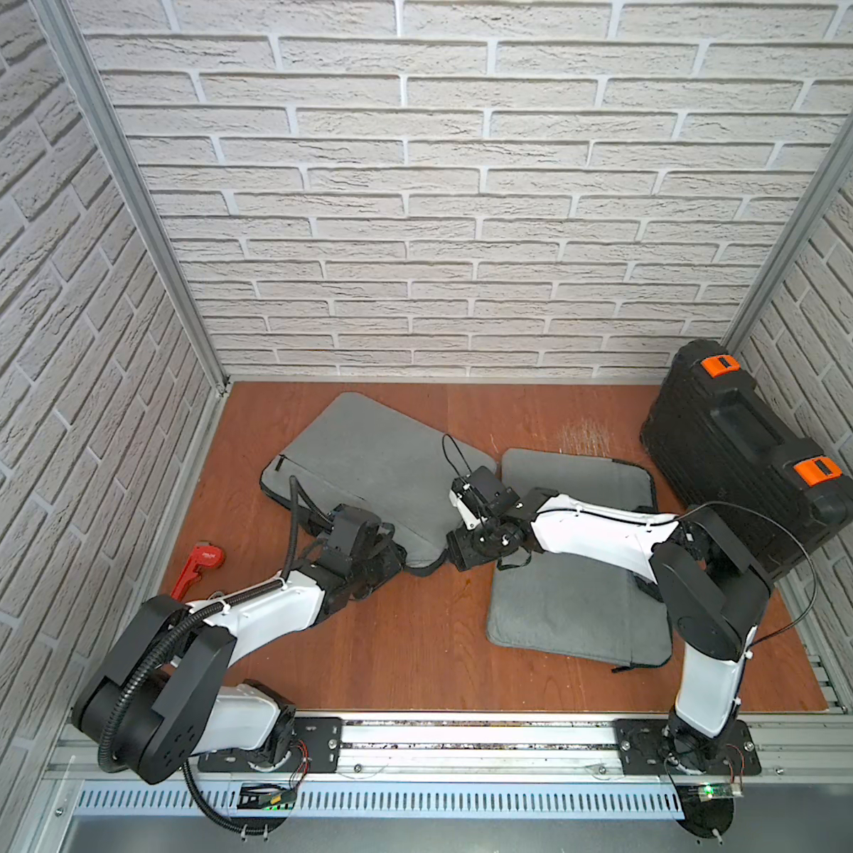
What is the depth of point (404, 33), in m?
0.735
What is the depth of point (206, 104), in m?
0.813
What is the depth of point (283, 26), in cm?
73.0
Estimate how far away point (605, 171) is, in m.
0.894
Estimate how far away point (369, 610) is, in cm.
88.7
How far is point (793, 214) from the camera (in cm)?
94.5
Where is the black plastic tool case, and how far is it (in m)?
(714, 441), 0.877 m
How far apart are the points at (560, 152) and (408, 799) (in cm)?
102.5
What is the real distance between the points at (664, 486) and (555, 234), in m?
0.543
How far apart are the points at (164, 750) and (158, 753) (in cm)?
0.5
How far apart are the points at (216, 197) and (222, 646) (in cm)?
80.8
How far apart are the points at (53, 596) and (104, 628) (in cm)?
14.5
